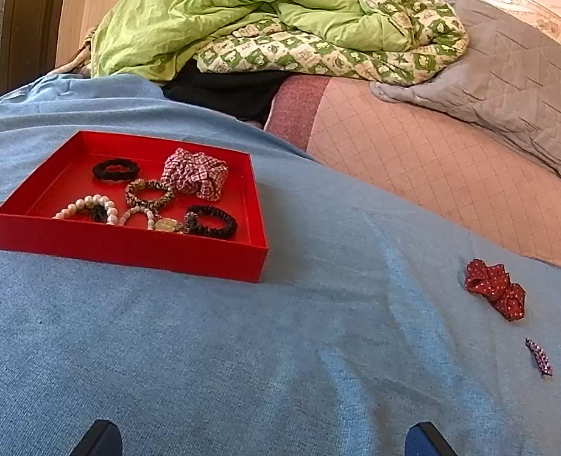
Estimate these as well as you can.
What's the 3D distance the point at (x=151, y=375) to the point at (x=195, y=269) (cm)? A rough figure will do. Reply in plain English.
They're about 11 cm apart.

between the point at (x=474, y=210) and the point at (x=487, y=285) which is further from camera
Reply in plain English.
The point at (x=474, y=210) is further away.

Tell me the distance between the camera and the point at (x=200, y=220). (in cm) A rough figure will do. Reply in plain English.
Roughly 38 cm.

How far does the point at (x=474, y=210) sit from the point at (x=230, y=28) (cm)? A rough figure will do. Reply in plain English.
Roughly 63 cm in a straight line.

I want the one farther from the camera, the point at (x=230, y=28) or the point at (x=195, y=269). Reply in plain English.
Looks like the point at (x=230, y=28).

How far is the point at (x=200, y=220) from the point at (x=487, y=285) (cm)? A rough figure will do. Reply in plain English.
They're about 33 cm apart.

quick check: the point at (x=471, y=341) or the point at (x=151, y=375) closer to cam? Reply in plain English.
The point at (x=151, y=375) is closest.

